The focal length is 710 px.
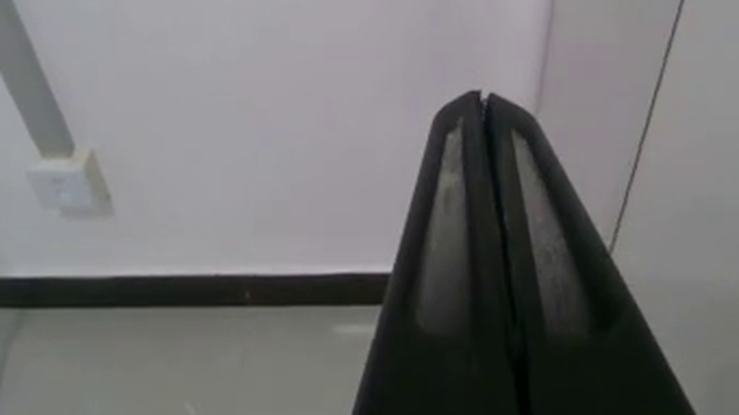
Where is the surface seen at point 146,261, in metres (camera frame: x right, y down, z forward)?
(-0.315, 0.075, 1.043)

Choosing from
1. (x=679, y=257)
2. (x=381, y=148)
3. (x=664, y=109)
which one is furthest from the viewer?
(x=381, y=148)

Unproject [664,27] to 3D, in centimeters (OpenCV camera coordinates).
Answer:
(17.8, -10.9, 40.7)

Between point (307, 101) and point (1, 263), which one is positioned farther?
point (1, 263)

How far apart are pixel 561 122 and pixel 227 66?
36.8cm

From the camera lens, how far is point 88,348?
107.9 cm

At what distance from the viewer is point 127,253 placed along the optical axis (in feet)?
3.375

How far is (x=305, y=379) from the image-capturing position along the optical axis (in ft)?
3.374

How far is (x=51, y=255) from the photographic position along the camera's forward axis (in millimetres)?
1037

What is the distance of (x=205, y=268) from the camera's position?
105.2 centimetres

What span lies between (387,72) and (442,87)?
6.4cm

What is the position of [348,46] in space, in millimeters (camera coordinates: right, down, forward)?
(-22, -175, 759)

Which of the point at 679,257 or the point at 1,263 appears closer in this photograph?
the point at 679,257

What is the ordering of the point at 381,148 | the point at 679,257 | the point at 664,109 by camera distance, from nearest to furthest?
the point at 664,109
the point at 679,257
the point at 381,148

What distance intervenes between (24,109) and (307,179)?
330 millimetres

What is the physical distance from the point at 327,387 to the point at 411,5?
0.560m

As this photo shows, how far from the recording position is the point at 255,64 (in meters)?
0.781

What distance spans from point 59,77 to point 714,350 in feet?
2.439

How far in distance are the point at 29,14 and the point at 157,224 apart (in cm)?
33.5

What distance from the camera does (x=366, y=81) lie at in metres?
0.792

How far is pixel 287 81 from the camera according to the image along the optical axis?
797mm

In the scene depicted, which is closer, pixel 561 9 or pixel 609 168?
pixel 609 168

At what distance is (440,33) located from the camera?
0.741m
